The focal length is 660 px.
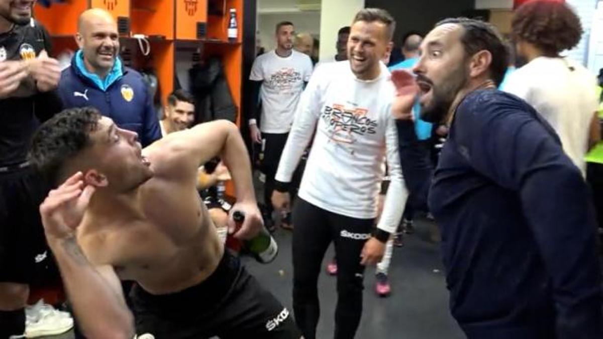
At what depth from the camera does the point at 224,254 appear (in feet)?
7.70

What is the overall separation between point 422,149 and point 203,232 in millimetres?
768

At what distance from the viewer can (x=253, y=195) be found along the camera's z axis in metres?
2.30

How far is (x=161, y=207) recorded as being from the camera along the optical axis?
2107mm

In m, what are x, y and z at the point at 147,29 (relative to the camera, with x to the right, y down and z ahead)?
(-1.13, -1.03, 4.86)

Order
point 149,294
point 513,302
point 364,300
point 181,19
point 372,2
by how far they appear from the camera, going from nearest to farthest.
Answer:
point 513,302 < point 149,294 < point 364,300 < point 181,19 < point 372,2

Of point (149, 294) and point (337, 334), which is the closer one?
point (149, 294)

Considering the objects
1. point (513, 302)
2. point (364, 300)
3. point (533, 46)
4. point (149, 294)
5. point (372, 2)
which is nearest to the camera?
point (513, 302)

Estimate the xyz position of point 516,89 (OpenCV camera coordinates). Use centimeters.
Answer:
(85, -31, 261)

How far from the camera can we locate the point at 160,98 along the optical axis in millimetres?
4754

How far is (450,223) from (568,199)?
37 cm

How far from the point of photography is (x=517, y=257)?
139 cm

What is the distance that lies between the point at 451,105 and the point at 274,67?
12.9 feet

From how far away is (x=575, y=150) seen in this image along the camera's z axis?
2.62 meters

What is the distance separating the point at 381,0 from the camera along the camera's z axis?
7539 millimetres

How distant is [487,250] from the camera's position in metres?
1.42

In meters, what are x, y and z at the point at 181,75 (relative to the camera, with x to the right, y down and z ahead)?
(-0.95, -0.74, 5.23)

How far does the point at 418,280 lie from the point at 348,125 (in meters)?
1.94

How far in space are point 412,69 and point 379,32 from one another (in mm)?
996

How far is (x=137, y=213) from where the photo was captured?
2.06 m

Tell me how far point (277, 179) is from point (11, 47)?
1.21m

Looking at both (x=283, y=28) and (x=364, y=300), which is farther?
(x=283, y=28)

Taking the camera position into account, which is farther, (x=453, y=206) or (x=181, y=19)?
(x=181, y=19)
